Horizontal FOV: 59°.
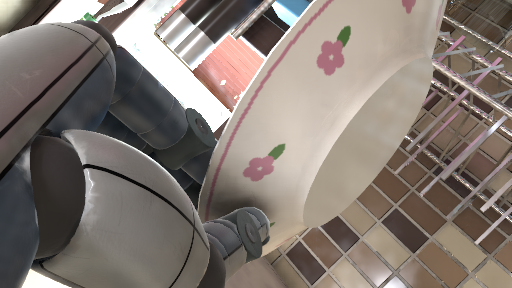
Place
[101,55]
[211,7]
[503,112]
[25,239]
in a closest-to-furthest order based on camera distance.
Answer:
[25,239] → [101,55] → [503,112] → [211,7]

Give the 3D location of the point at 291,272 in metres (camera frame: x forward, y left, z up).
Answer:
(0.570, -0.044, -0.160)

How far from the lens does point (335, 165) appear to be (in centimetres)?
17.8

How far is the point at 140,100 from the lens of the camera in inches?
5.26

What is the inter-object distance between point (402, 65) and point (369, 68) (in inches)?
0.65

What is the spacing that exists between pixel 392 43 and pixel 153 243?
0.117 metres

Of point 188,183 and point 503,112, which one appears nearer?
point 188,183

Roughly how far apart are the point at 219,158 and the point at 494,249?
453 millimetres

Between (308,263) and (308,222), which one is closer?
(308,222)

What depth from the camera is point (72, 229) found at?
0.261 ft

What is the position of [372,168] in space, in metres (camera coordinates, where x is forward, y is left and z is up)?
(0.224, -0.057, -0.012)

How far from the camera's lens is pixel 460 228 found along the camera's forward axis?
51.5 cm

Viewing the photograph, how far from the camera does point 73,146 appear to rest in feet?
0.281

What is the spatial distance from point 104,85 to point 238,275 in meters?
0.350

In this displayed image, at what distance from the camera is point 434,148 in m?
0.557

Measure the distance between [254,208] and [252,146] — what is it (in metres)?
0.030

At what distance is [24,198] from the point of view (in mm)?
70

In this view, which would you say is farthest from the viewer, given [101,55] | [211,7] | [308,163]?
[211,7]

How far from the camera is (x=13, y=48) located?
9.2 cm

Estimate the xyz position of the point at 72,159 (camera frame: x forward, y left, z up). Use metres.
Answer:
(0.081, 0.033, -0.003)

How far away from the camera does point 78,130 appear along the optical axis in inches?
3.44

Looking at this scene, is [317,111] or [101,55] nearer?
[101,55]
